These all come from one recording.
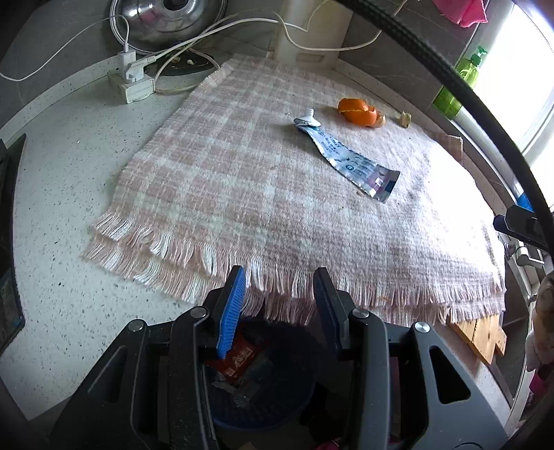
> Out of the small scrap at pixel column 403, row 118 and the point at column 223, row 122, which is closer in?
the point at column 223, row 122
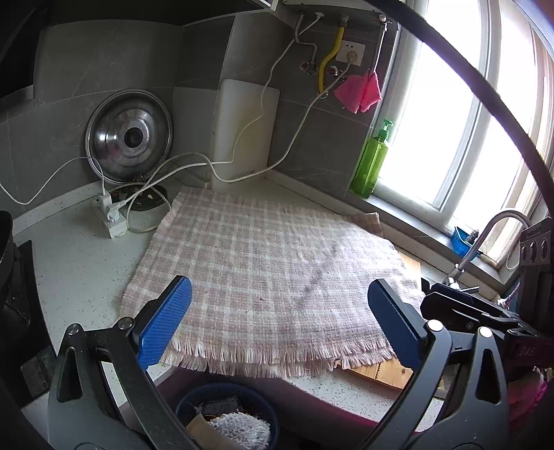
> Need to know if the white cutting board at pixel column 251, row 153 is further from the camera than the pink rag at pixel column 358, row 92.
yes
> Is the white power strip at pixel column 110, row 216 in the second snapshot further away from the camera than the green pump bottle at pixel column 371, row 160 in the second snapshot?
no
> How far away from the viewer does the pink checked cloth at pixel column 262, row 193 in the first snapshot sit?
20.2 centimeters
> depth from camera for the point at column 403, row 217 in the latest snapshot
64.3 centimeters
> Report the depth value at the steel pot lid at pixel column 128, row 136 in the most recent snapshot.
49.2 centimeters
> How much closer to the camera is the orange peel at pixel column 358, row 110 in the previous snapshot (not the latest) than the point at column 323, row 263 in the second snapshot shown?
18.6 centimeters
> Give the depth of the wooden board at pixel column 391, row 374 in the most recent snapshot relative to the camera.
26.4 centimeters
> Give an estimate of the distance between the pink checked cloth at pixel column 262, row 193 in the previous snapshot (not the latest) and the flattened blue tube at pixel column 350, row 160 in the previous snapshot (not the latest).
13.6 centimeters
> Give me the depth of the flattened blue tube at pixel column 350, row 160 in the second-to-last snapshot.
26.3 centimeters
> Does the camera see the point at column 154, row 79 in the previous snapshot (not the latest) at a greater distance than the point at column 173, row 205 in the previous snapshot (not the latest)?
yes
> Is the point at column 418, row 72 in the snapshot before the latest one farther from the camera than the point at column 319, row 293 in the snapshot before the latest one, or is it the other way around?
the point at column 418, row 72 in the snapshot before the latest one
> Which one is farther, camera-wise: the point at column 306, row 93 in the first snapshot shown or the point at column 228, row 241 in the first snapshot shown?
the point at column 306, row 93 in the first snapshot shown
